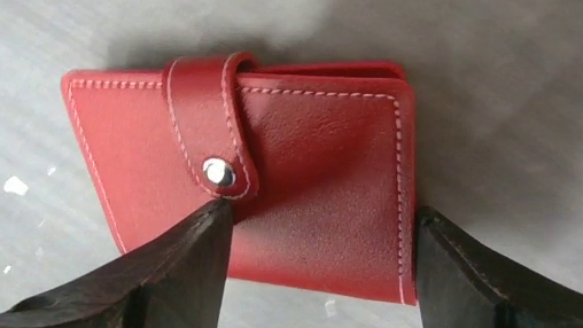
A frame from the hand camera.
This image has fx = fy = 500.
I need to move sideways to line up with the card holder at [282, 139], and the move is 0.9 cm to the left.
In the gripper's forward direction, the gap from the tips to the card holder measures 0.5 cm.
